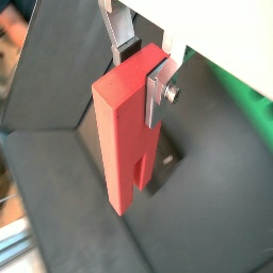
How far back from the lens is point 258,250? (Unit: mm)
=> Depth: 318 millimeters.
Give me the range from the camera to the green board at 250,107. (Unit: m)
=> Depth: 0.279 meters.
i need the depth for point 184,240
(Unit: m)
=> Its depth is about 0.388 meters.
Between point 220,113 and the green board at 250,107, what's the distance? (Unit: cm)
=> My estimate is 7.0 centimeters.
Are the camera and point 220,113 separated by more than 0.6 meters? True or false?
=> false
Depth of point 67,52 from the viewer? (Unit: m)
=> It's 0.460 meters away.
